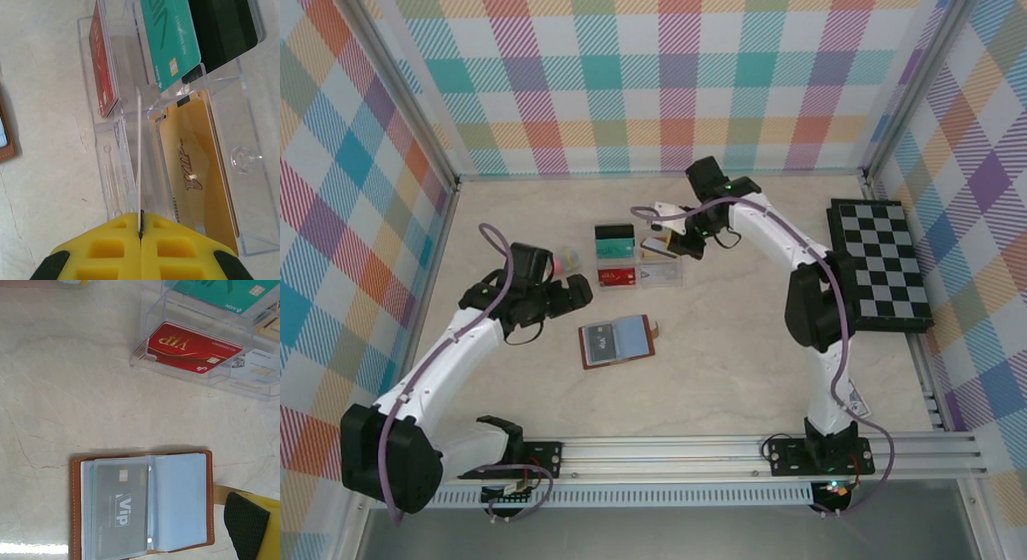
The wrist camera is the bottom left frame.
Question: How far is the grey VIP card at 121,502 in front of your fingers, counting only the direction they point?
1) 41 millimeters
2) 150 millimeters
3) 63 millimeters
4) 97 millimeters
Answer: 4

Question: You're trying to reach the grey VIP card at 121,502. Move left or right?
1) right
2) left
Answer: 1

